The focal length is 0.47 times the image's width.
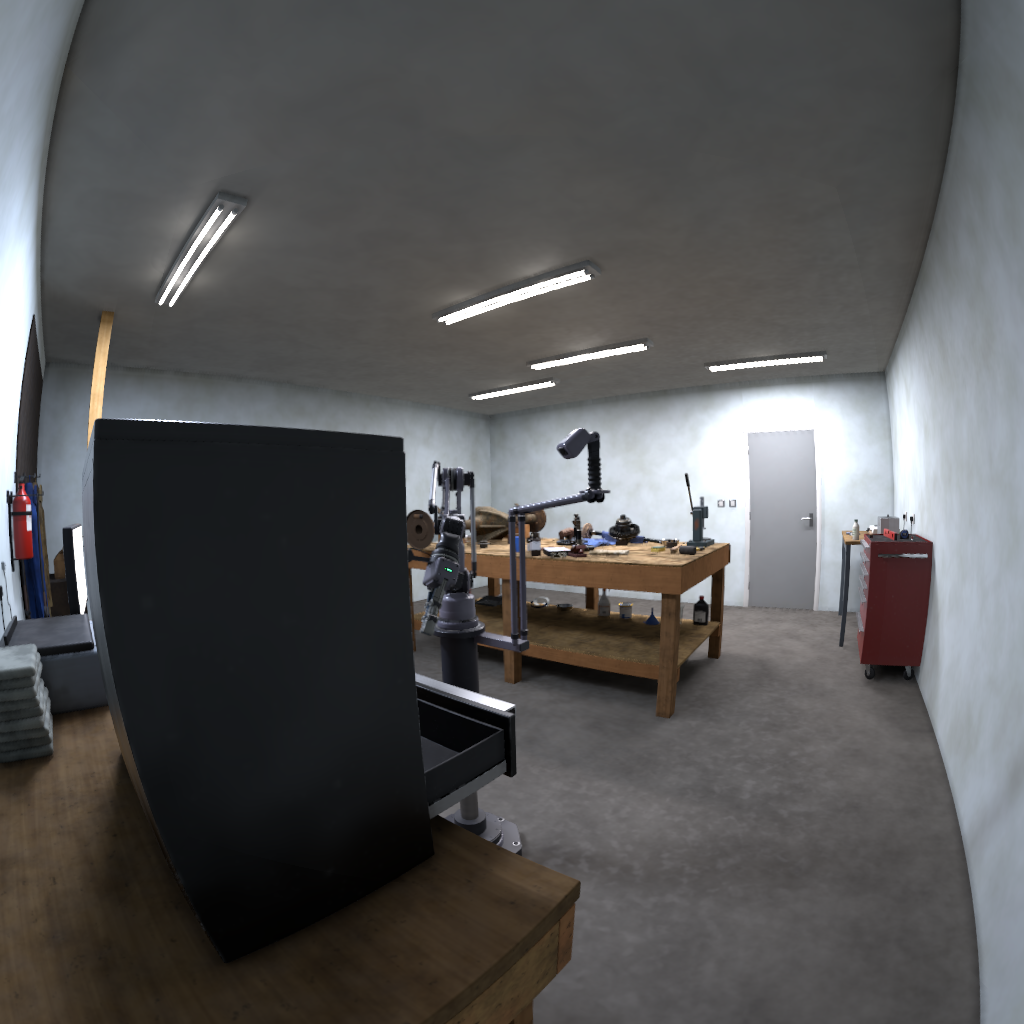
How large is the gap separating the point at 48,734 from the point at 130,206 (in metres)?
2.026

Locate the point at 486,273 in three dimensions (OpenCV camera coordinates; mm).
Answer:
(-147, -1376, 2532)

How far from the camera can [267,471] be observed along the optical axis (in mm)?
395

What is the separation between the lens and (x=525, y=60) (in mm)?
976

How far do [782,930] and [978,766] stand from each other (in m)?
1.001

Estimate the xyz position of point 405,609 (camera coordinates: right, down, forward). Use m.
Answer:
(-0.120, 0.110, 0.525)

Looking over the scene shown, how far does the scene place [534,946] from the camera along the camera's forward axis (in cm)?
40.3

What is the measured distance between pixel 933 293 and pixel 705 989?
3.163 m

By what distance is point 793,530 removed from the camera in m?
4.673

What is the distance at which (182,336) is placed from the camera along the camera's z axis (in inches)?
112.84

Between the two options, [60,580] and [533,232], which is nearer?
[533,232]

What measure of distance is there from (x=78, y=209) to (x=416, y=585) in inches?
215.81

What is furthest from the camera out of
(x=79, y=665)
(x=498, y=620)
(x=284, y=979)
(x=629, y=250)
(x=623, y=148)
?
(x=498, y=620)

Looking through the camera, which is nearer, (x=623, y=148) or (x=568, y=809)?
(x=623, y=148)

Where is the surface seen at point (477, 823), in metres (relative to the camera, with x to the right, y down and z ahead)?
(-0.120, 1.086, 1.428)

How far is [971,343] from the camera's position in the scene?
1292 mm

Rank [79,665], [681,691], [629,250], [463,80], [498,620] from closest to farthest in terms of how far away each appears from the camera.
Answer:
[79,665]
[463,80]
[629,250]
[681,691]
[498,620]

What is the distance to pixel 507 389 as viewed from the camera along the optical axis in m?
5.406

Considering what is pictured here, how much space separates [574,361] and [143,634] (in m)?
4.257

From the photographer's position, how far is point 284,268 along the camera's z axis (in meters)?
2.202

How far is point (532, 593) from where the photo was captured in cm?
649.1

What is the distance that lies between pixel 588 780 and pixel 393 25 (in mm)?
2882

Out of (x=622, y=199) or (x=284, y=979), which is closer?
(x=284, y=979)
